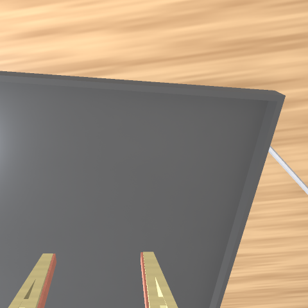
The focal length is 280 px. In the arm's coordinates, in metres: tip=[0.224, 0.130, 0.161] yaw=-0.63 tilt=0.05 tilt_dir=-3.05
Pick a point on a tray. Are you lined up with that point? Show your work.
Tray: at (82, 185)
Going straight down, the gripper lands at: (109, 179)
Gap right in the image ≈ -0.017 m
Gap up in the image ≈ -0.005 m
Image right, in the arm's axes = (cos(yaw), sin(yaw)) = (cos(-0.63), sin(-0.63)) = (0.808, -0.589)
Image up, in the arm's axes = (-sin(yaw), cos(yaw)) = (0.589, 0.808)
Move = gap right · image right + gap up · image up = -0.017 · (0.808, -0.589) + (-0.005) · (0.589, 0.808) = (-0.017, 0.006) m
Target = tip + move = (0.224, 0.130) + (-0.017, 0.006) = (0.207, 0.136) m
Distance to move = √((-0.017)² + 0.006²) = 0.018 m
Lined up (within 0.02 m)? 0.018 < 0.02, so yes
